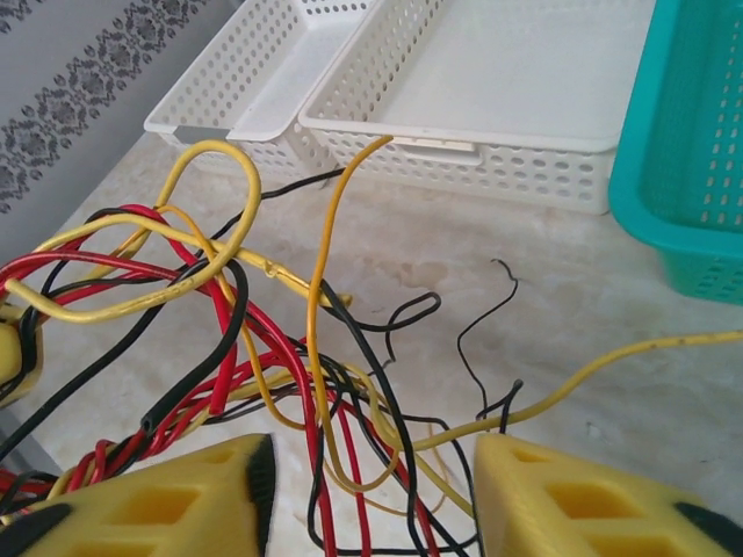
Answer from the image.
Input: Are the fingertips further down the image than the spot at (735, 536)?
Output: No.
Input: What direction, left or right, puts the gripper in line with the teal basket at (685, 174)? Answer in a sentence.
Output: To line up with the teal basket at (685, 174), the gripper must shift right.
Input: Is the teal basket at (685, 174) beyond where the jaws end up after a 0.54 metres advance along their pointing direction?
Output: no
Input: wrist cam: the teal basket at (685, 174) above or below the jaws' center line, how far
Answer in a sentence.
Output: The up/down offset of the teal basket at (685, 174) from the tool axis, in the end effector's frame, is 0.005 metres up.
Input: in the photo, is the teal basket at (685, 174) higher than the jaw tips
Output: Yes.
